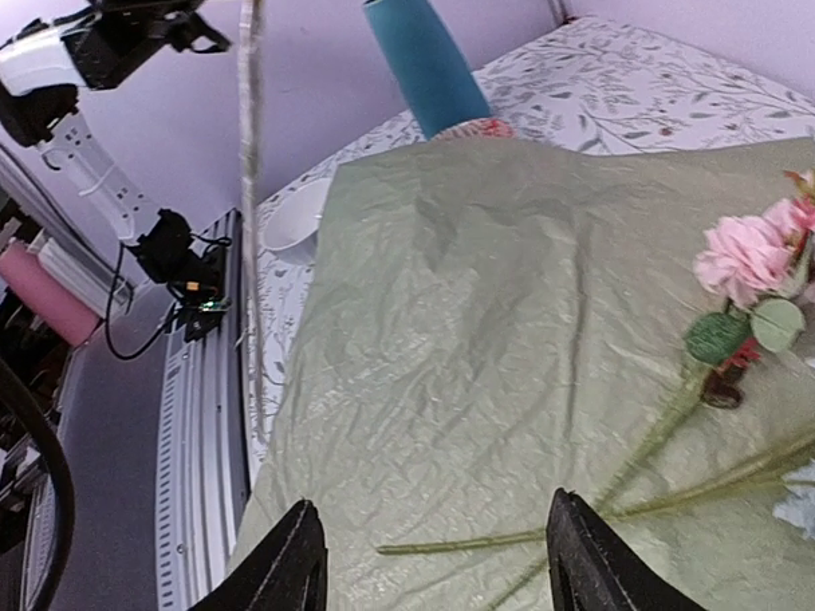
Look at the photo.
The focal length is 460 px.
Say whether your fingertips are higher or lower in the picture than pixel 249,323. lower
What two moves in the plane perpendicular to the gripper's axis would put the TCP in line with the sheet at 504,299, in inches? right 2 inches and down 3 inches
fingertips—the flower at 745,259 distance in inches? 10 inches
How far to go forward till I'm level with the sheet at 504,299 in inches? 10 inches
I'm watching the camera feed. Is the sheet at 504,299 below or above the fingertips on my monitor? above
